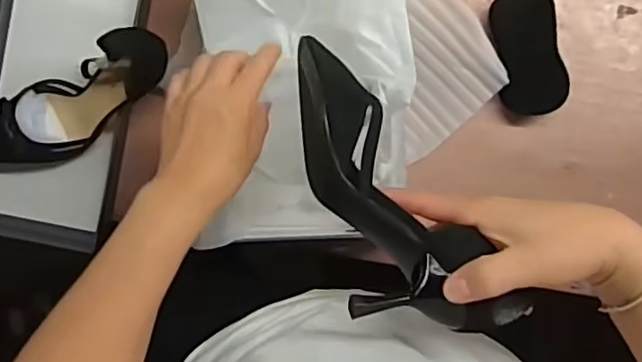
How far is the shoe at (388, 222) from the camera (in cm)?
42.0
